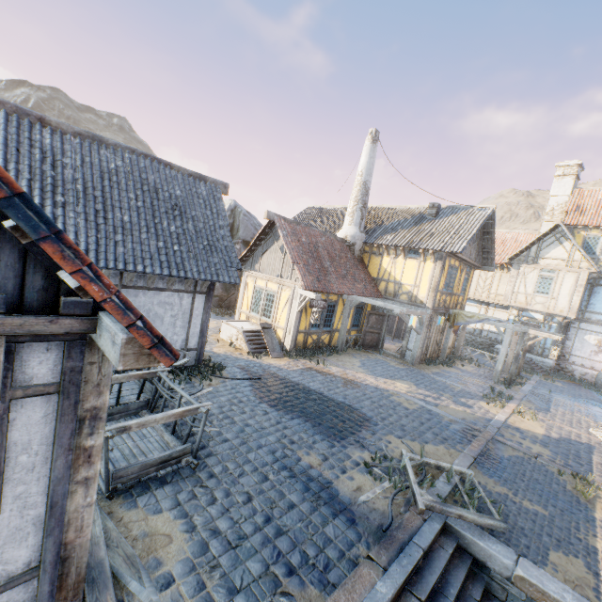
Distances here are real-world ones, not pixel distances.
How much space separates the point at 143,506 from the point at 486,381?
52.2 feet

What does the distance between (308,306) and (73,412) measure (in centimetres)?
1083

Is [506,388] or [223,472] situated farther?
[506,388]

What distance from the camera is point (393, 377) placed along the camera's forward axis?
1272 centimetres

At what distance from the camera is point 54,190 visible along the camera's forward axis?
21.3 ft

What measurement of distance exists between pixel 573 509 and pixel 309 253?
448 inches

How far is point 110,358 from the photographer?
82.8 inches

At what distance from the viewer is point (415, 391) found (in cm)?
1151

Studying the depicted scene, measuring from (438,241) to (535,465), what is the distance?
1022 centimetres

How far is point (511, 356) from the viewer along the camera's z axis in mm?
17328

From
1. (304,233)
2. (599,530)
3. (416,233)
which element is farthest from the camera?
(416,233)

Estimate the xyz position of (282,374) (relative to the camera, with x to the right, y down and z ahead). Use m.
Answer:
(-0.64, 2.58, 10.52)

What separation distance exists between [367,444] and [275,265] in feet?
28.6

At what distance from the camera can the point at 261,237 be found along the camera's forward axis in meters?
14.0

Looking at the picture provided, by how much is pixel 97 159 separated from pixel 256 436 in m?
7.74

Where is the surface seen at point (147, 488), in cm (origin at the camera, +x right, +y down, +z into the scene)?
(-239, 291, 467)

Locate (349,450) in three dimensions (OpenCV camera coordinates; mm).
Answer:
(1093, 3363, 6789)

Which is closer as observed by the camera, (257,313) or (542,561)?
(542,561)

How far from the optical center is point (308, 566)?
3955mm

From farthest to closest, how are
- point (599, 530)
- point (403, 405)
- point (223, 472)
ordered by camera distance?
point (403, 405) > point (599, 530) > point (223, 472)

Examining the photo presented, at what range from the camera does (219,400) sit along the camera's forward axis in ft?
25.8

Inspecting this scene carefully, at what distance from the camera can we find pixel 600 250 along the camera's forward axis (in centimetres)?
1891

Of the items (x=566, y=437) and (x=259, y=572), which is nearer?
(x=259, y=572)
